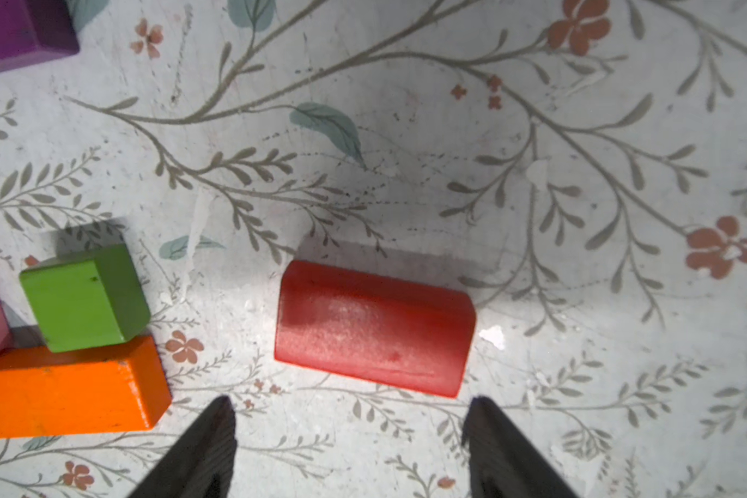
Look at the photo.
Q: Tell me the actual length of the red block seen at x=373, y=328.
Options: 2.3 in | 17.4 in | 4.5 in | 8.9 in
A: 2.3 in
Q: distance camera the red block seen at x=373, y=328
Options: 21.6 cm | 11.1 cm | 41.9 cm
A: 11.1 cm
